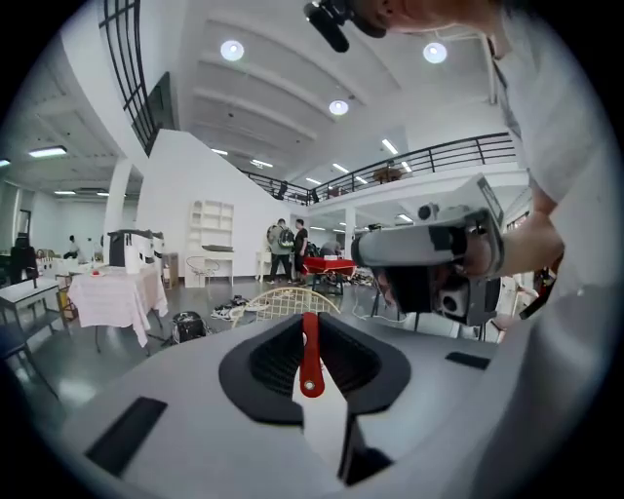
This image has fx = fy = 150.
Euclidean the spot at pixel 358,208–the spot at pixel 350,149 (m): 3.05
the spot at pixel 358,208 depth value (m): 4.67
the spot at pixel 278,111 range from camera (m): 4.03
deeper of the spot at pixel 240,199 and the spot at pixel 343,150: spot at pixel 343,150
